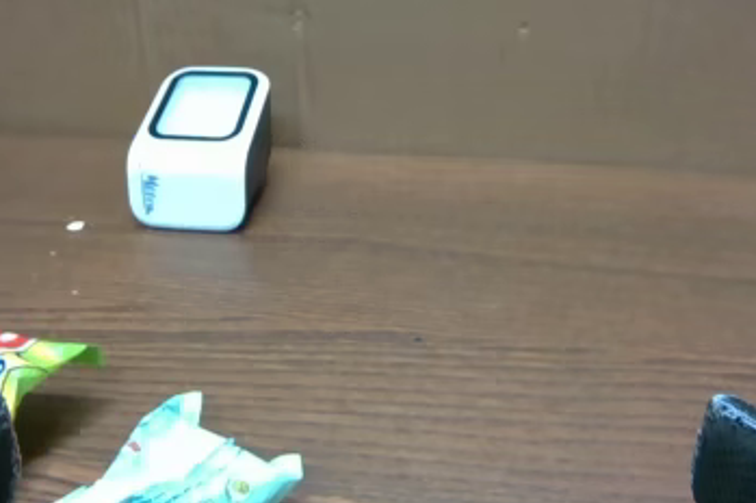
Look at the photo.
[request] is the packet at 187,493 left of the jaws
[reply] Yes.
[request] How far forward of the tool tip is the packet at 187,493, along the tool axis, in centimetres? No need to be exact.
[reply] 12 cm.
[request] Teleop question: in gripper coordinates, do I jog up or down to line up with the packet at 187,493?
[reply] Down.
